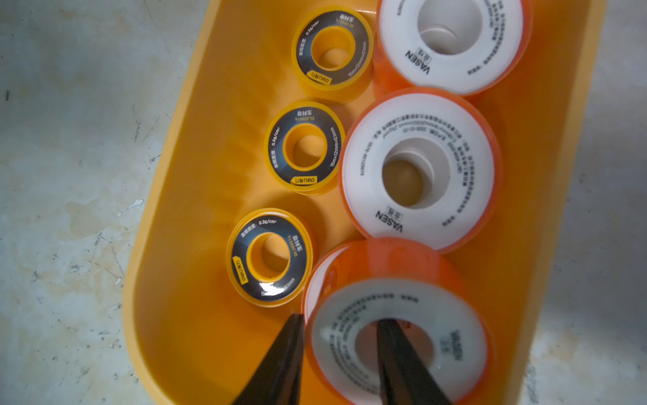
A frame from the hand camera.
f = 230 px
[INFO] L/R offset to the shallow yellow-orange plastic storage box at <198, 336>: left: 6.8 centimeters
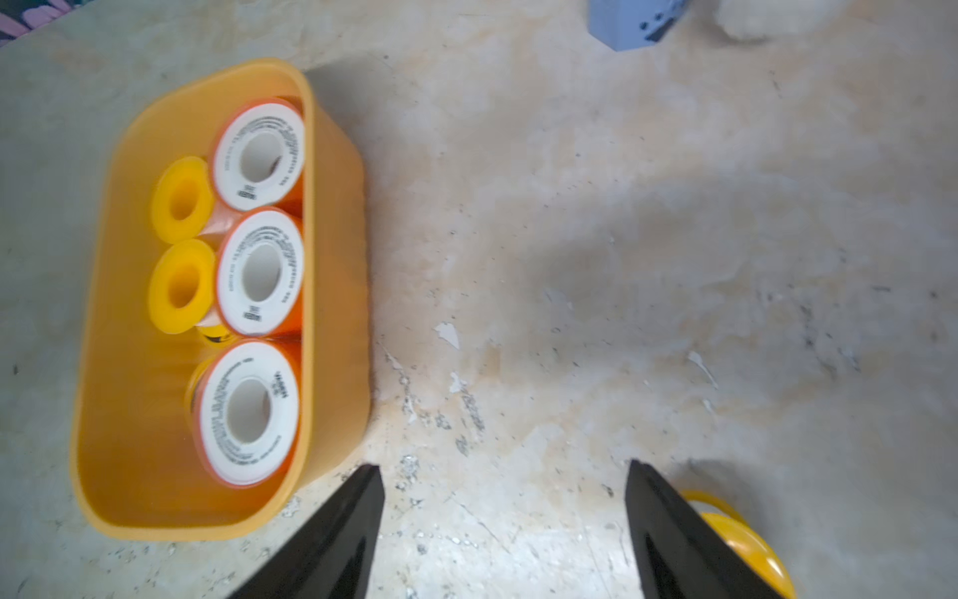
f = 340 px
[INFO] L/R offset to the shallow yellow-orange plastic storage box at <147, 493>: left: 19.5 centimeters
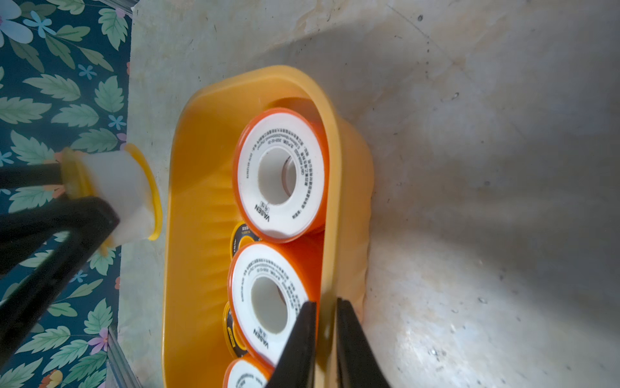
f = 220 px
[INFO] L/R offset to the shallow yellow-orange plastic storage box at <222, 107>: left: 6.5 centimeters
